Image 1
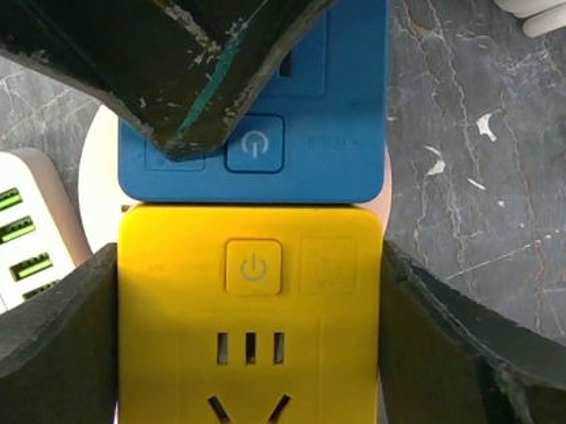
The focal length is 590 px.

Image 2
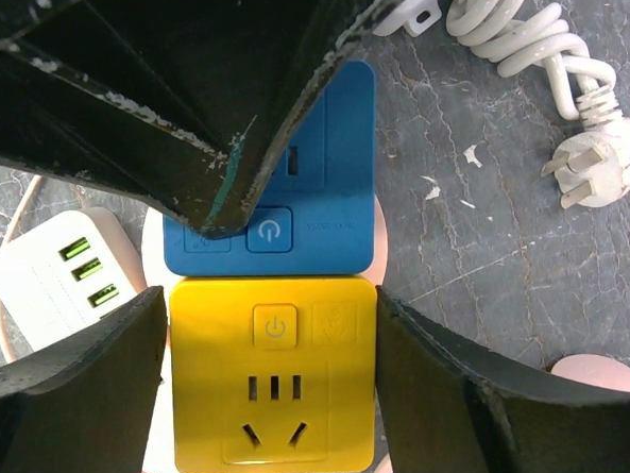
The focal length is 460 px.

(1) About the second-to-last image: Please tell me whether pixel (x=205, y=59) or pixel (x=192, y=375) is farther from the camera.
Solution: It's pixel (x=192, y=375).
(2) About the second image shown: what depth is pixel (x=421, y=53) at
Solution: The depth is 8.5 in.
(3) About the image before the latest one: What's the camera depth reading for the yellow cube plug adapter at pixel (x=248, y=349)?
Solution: It's 5.2 in away.
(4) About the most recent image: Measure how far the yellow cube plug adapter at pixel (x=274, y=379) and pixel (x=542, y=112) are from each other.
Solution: They're about 7.2 in apart.
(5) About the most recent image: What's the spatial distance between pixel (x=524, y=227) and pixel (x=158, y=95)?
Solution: The distance is about 7.9 in.
